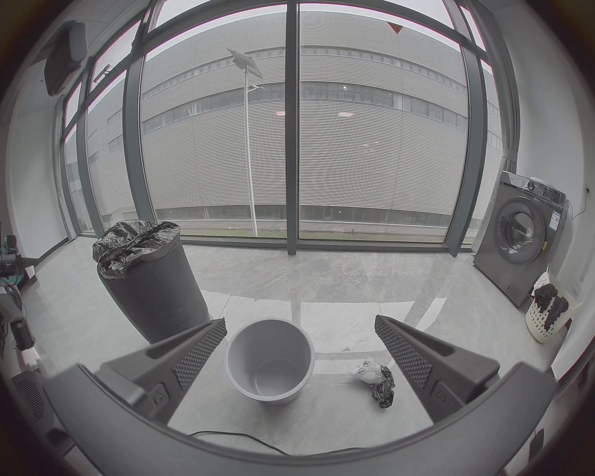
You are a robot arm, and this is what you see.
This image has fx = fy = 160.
Query: What is the distance between the camera and the spot at pixel [217, 171]? [cm]
Result: 103 centimetres
Query: Quick one: depth of the spot at pixel [308, 113]? [cm]
Result: 83 centimetres
Query: is the spot at pixel [335, 108] further away than 30 centimetres from cam
Yes or no?
Result: yes
Query: What depth would a depth sensor at the camera report for the spot at pixel [363, 245]? [cm]
Result: 106 centimetres
Query: How far is the spot at pixel [262, 120] from where the picture was taken? [cm]
Result: 86 centimetres
Query: At what distance from the camera does the spot at pixel [209, 129] appear? [cm]
Result: 89 centimetres
